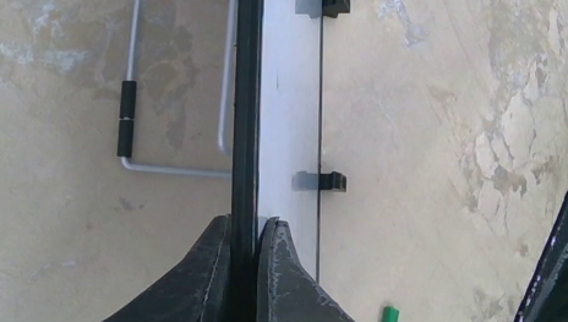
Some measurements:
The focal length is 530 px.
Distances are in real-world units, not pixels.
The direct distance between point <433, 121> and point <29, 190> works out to 34.6 cm.
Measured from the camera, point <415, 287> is 47.0 cm away.
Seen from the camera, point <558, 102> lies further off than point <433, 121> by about 7.6 cm.
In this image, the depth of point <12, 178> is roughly 34.0 cm.
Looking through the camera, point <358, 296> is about 44.4 cm away.
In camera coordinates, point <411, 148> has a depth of 47.9 cm.
